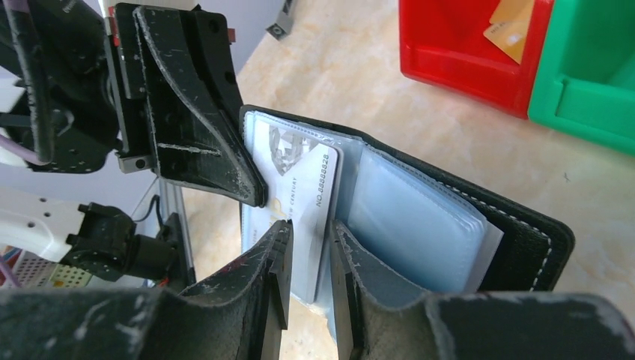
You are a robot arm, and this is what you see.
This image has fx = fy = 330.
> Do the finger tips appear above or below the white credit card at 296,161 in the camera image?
Below
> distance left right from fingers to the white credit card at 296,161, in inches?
Left 0.2 in
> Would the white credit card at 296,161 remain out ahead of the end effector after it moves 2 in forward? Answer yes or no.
No
